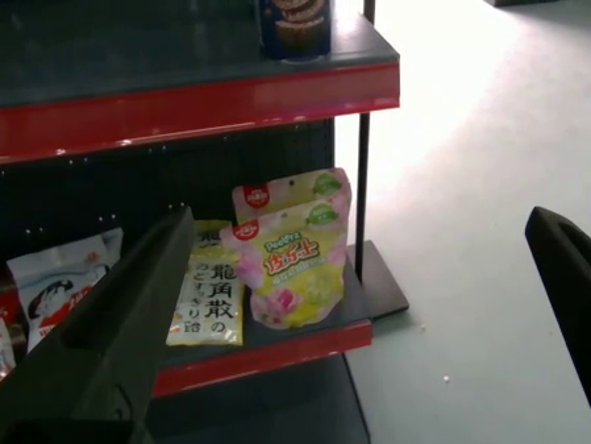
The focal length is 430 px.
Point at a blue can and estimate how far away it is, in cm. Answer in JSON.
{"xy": [292, 20], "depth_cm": 34.8}
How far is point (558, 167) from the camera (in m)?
1.94
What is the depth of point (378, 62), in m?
0.38
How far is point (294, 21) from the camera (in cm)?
34.9
